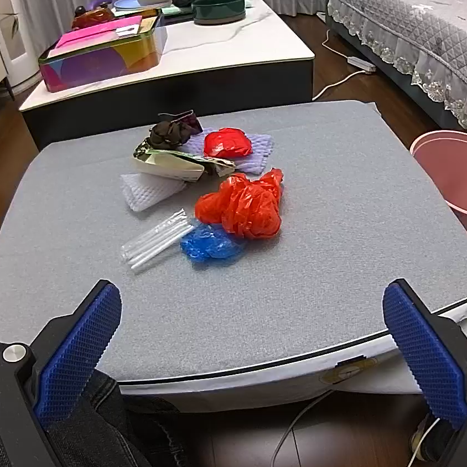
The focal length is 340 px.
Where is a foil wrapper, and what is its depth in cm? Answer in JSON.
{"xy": [173, 165], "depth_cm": 42.8}
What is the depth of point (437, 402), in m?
0.067
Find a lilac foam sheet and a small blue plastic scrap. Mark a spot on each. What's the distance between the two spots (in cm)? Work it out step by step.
Lilac foam sheet: at (259, 154), depth ~ 52.7 cm
Small blue plastic scrap: at (212, 246), depth ~ 38.0 cm
Gap in the image plane ~ 13.1 cm
Depth gap = 52.7 - 38.0 = 14.7 cm
Total distance = sqrt(gap in the image plane**2 + depth gap**2) = sqrt(13.1**2 + 14.7**2) = 19.7 cm
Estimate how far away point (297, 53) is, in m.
0.601
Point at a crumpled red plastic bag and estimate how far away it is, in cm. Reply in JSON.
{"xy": [245, 206], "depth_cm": 36.9}
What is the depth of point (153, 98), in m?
0.587
